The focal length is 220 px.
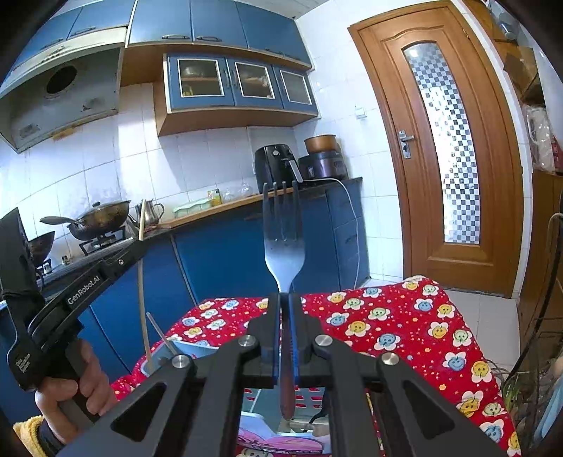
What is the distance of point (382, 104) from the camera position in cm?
105.9

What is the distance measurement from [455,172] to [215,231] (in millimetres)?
1311

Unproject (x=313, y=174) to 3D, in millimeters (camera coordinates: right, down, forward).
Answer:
(205, -461, 1367)

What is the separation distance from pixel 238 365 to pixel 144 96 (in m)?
1.506

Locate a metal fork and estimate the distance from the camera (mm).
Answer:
(283,239), 142 mm

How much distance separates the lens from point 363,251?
1520mm

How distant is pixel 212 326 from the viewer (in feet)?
1.367

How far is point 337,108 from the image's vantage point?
129.9 centimetres

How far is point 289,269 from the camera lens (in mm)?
132

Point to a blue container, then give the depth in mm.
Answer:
(184, 349), 208 mm

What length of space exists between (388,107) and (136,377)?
5.398 feet

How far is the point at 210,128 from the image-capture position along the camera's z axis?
3.950ft

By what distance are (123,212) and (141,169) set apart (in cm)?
40.7

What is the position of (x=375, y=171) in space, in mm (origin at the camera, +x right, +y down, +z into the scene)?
(626, -491, 1301)

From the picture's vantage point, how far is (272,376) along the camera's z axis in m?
0.067

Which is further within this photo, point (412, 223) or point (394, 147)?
point (412, 223)

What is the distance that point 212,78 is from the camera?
874 millimetres

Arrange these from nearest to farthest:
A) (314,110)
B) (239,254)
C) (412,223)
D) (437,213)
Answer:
1. (239,254)
2. (437,213)
3. (412,223)
4. (314,110)

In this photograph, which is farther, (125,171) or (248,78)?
(248,78)

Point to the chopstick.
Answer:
[140,281]

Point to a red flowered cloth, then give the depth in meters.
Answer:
(394,323), 0.300 meters
